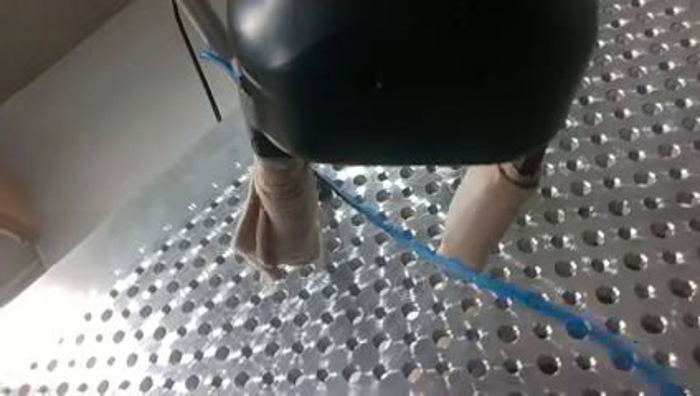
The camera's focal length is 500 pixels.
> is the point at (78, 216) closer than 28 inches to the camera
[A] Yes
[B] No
B
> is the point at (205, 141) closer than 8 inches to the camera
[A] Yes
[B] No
B
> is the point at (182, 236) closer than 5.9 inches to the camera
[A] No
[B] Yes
A
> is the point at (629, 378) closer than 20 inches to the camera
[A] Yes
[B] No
A
